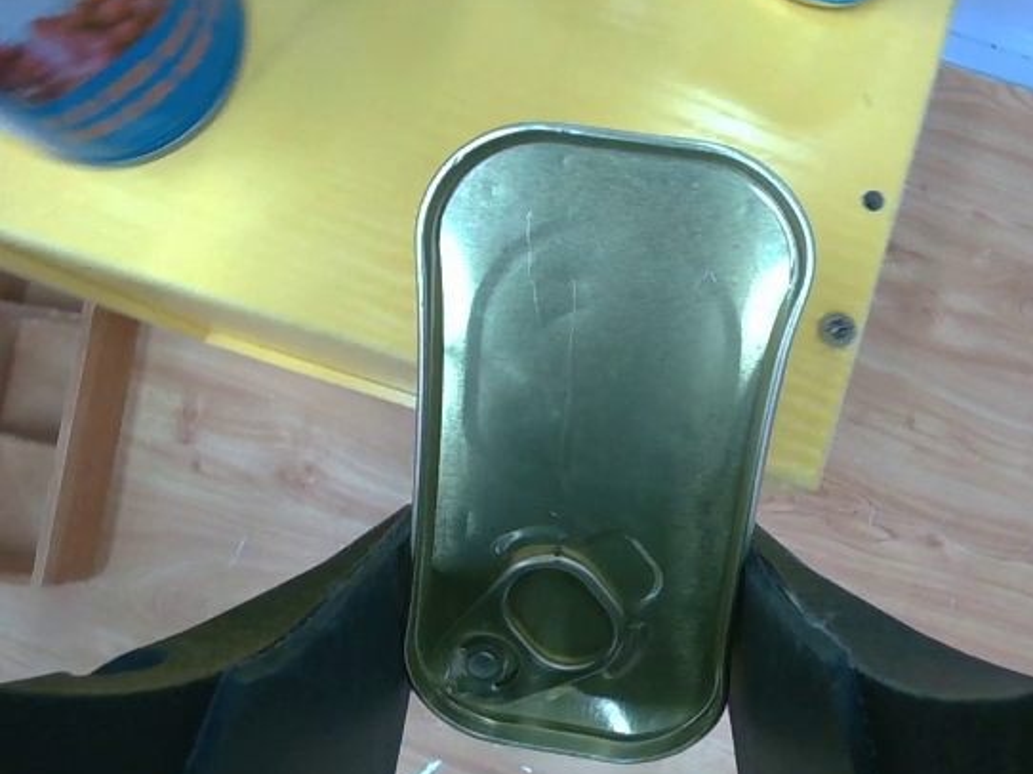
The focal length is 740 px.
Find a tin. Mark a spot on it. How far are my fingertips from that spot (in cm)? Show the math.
Where the fingertips would meet: pixel (572, 527), depth ≈ 14.9 cm
Tin: pixel (616, 281), depth ≈ 10.9 cm
Ahead = object depth − fingertip depth = 10.9 − 14.9 = -4.0 cm
Right of the fingertips ≈ 0.8 cm
Down from the fingertips ≈ -4.1 cm
Total distance = √(ahead² + right² + down²) = √((-4.0)² + 0.8² + (-4.1)²) = 5.8 cm
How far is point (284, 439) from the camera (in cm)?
51.0
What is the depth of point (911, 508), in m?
0.511
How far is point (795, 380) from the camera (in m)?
0.166
